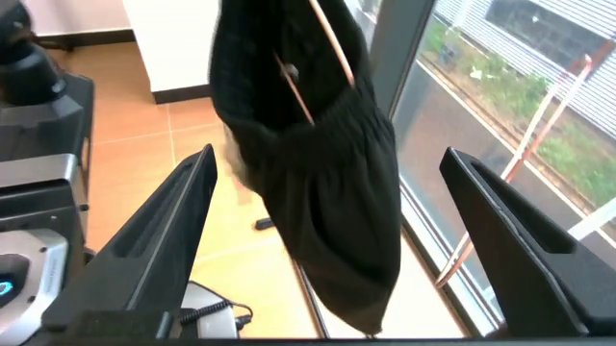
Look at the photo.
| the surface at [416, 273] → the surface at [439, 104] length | 66.4 cm |
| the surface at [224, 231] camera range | 134.7 cm |
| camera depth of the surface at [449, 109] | 114.7 cm |
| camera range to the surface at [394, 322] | 111.4 cm |
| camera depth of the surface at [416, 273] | 123.1 cm |
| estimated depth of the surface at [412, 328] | 110.3 cm |
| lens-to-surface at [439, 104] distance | 118.3 cm |
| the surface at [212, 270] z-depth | 122.7 cm |
